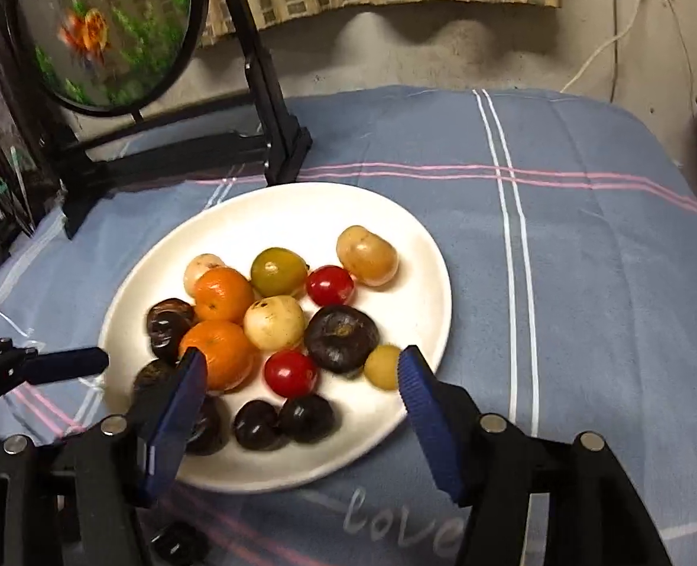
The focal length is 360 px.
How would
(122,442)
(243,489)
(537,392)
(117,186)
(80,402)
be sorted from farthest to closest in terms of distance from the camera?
(117,186)
(80,402)
(537,392)
(243,489)
(122,442)

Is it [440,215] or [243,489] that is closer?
[243,489]

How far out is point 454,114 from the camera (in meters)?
0.38

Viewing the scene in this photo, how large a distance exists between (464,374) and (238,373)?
13.4cm

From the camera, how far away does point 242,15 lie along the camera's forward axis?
253mm

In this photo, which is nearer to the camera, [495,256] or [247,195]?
[495,256]

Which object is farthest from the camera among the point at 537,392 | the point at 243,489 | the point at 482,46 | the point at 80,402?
the point at 482,46

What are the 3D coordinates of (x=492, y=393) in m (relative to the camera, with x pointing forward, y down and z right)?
(0.191, 0.064, 0.084)

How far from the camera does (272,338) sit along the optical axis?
21.4 cm

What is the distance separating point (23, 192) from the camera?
1.16 metres

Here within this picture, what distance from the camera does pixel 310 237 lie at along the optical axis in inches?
11.79

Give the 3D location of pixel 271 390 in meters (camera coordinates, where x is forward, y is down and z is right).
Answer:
(0.203, 0.063, -0.044)

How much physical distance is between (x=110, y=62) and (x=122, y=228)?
207 mm

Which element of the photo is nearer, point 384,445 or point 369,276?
point 384,445

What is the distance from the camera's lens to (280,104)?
1.111ft

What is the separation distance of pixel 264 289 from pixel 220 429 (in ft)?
0.33

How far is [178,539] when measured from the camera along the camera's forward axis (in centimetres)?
14.8

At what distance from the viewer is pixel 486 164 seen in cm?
31.1

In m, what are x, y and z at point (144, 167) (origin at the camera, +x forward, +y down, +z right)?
(0.405, -0.151, -0.265)

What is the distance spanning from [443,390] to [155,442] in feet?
0.25

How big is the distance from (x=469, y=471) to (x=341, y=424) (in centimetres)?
13.1

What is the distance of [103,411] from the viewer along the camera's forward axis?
22.8 cm

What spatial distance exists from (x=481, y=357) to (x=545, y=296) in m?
0.06
